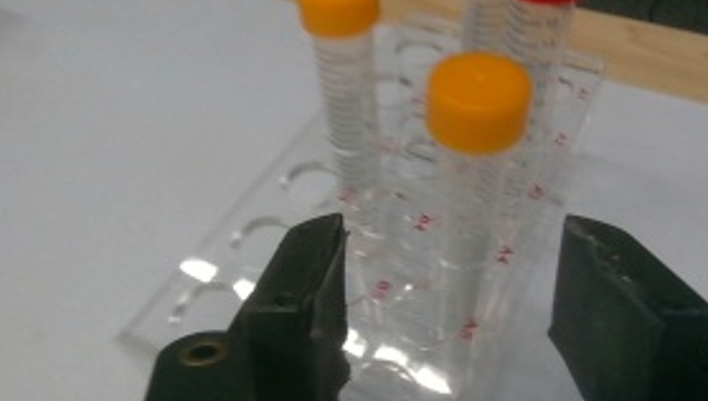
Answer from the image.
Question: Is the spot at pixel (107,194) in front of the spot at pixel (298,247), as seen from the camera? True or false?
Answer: false

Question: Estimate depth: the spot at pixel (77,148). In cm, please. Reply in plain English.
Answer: Roughly 29.4cm from the viewpoint.

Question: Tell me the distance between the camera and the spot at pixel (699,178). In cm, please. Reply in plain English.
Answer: 24.1cm.

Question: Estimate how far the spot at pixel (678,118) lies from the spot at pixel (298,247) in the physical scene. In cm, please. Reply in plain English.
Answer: That's roughly 25.0cm.

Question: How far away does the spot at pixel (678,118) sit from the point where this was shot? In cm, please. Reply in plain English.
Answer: I'd estimate 26.7cm.

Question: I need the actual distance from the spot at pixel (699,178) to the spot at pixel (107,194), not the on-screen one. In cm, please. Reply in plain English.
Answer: Somewhere around 27.6cm.

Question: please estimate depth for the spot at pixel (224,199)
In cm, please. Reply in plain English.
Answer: It's about 26.1cm away.

